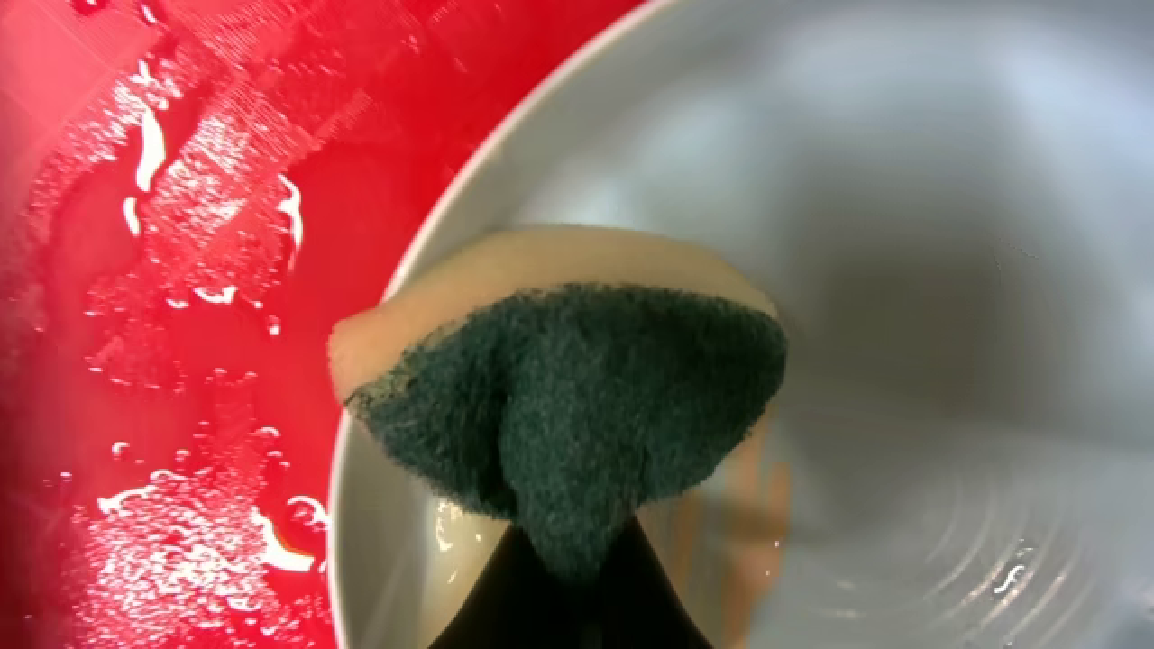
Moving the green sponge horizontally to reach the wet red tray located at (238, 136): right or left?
Left.
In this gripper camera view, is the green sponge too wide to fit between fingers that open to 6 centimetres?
Nope.
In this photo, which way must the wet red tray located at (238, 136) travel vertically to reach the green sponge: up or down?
Down.
